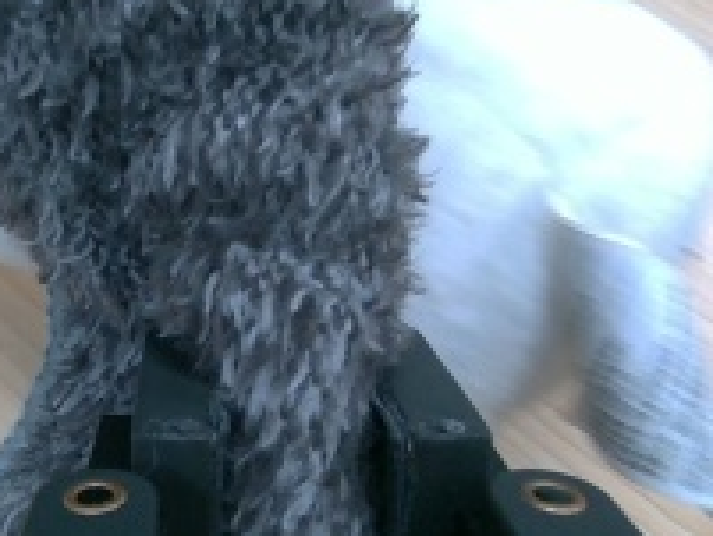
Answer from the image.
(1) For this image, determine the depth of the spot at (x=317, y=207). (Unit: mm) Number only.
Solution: 83
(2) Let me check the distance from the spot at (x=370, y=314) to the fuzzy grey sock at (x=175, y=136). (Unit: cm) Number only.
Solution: 2.8
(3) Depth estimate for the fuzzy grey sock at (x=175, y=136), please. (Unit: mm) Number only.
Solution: 83
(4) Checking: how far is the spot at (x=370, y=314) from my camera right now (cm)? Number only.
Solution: 8.4
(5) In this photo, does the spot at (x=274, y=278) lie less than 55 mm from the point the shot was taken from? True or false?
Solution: false
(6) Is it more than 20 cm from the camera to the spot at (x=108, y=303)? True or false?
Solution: false
